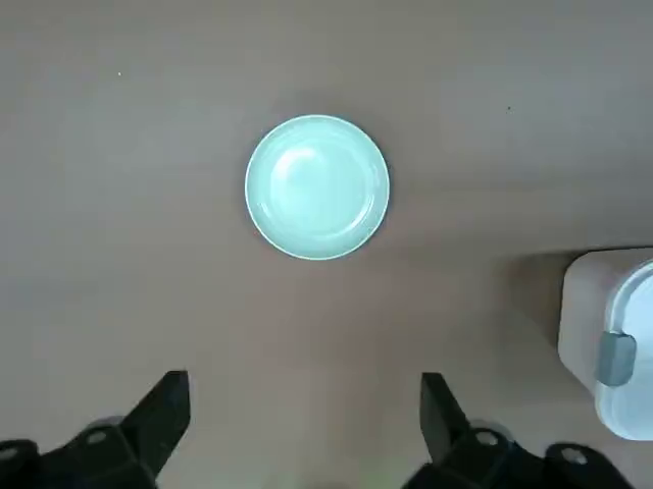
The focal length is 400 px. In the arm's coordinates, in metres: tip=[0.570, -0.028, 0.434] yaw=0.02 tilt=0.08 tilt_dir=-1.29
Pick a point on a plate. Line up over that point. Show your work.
Plate: at (316, 178)
Going straight down, the gripper lands at: (321, 225)
Offset right in the image: about -0.005 m
Offset up in the image: about 0.066 m
Image right, in the arm's axes = (cos(yaw), sin(yaw)) = (cos(0.02), sin(0.02)) = (1.000, 0.020)
Image up, in the arm's axes = (-sin(yaw), cos(yaw)) = (-0.020, 1.000)
Move = offset right * image right + offset up * image up = -0.005 * (1.000, 0.020) + 0.066 * (-0.020, 1.000) = (-0.006, 0.066) m
New position = tip + move = (0.570, -0.028) + (-0.006, 0.066) = (0.564, 0.038) m
Distance to move = sqrt((-0.006)^2 + 0.066^2) = 0.066 m
Lined up before moving (within 0.02 m)? 0.066 >= 0.02, so no
